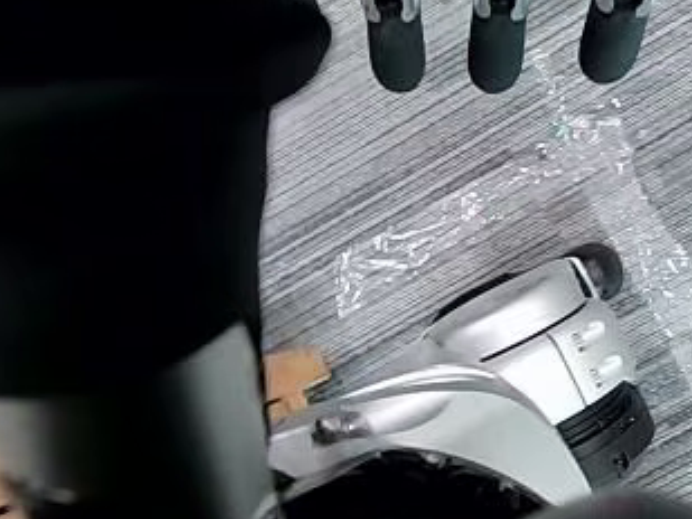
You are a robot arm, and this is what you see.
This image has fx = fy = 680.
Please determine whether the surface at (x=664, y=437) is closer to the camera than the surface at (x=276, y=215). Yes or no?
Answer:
yes
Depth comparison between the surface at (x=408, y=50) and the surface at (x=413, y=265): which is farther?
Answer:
surface at (x=413, y=265)
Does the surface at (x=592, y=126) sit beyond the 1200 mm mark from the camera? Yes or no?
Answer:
no
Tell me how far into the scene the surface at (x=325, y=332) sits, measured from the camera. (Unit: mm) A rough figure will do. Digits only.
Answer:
736
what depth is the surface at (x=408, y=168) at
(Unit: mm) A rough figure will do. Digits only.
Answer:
703
